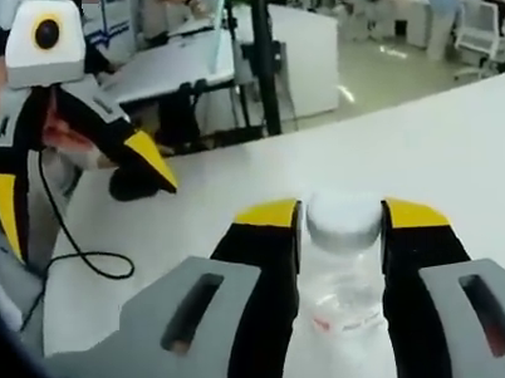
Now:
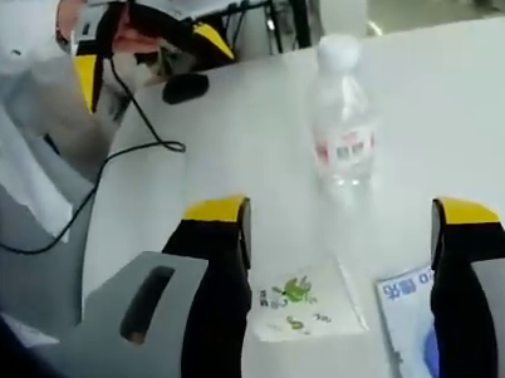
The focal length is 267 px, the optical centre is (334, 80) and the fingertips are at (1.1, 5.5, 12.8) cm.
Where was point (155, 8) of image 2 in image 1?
[82, 100]
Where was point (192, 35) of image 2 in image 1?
[122, 146]
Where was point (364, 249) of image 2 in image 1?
out of view
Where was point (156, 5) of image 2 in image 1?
[84, 97]
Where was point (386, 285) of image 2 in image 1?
out of view
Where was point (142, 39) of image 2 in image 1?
[74, 135]
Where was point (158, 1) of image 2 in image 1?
[88, 90]
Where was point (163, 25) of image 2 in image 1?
[92, 126]
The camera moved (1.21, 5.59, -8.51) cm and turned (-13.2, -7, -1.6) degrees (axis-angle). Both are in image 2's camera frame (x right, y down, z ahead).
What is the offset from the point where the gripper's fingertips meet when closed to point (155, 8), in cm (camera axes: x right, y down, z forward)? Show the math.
In image 1: (82, 100)
Lens distortion: too large to triangulate
Depth ≈ 21.5 cm
Right of the camera ≈ -18.0 cm
Down from the camera ≈ -7.3 cm
From the fingertips = (right, down, depth) − fingertips = (-18.0, -7.3, 21.5) − (1.1, 5.5, 12.8) = (-19.1, -12.8, 8.7) cm
Is that point where the fingertips would close? no
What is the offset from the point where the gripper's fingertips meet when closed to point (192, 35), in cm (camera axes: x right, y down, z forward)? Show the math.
In image 1: (122, 146)
Lens distortion: too large to triangulate
Depth ≈ 21.7 cm
Right of the camera ≈ -13.0 cm
Down from the camera ≈ -4.1 cm
From the fingertips = (right, down, depth) − fingertips = (-13.0, -4.1, 21.7) − (1.1, 5.5, 12.8) = (-14.1, -9.6, 8.9) cm
Is that point where the fingertips would close? no
